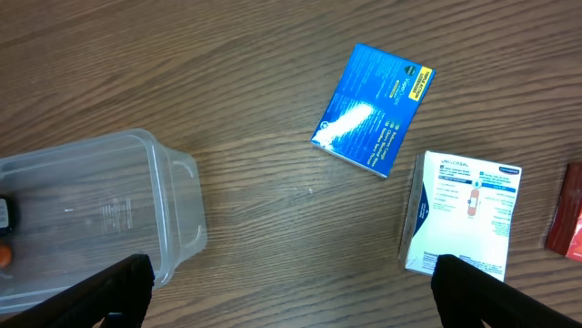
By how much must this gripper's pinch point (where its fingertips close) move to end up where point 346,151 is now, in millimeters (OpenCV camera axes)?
(56, -46, 192)

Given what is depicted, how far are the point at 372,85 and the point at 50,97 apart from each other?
1.329ft

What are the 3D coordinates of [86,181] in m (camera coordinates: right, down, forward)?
(-0.249, 0.024, 0.362)

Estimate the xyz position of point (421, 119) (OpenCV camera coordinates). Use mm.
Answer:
(138, -45, 305)

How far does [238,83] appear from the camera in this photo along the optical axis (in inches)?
13.46

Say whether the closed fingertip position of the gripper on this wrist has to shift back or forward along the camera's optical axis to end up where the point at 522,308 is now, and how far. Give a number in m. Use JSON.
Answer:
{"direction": "back", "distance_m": 0.035}

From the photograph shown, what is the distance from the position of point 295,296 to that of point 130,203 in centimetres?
22.0

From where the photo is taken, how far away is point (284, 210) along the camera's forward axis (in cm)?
32.0

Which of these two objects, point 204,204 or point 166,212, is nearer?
point 166,212

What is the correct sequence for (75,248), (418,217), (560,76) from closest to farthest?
(418,217)
(560,76)
(75,248)

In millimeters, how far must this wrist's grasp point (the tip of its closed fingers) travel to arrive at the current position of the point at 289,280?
236

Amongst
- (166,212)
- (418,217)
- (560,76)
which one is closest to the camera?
(166,212)

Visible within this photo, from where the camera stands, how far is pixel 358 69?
0.959ft

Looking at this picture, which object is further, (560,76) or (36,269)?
(36,269)

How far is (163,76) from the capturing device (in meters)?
0.36

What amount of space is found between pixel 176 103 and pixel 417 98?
267 millimetres

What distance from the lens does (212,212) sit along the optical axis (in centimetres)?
33.3

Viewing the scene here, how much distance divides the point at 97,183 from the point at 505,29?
1.601ft

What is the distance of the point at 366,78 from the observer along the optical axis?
290 mm

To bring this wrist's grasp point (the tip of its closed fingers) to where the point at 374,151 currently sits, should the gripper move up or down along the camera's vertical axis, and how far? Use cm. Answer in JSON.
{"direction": "up", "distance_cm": 4.5}

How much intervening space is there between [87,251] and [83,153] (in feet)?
0.49

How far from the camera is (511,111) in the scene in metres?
0.29

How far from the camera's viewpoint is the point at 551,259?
0.28 meters

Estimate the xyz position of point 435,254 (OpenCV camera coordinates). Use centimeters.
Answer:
(13.0, 8.2, 26.1)

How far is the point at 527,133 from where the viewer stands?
28.8 centimetres

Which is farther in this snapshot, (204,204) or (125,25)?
(125,25)

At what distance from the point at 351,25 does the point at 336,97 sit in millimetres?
96
